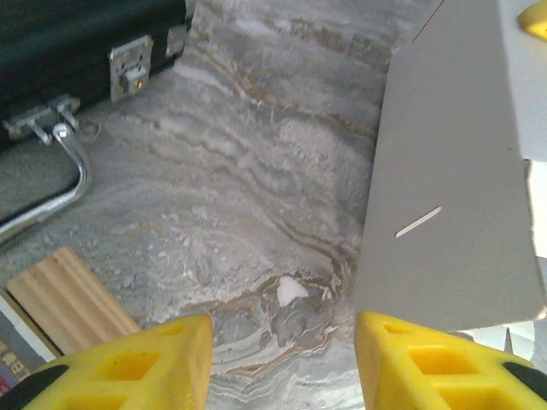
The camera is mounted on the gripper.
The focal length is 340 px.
[request] Gripper yanks the ridged wooden block @ [60, 292] sideways, camera view: which way does it go, right or left?
[reply] right
[request] The black case @ [57, 43] sits toward which compass direction, west or east, if this photo was taken with the camera level and looking north?
[reply] west
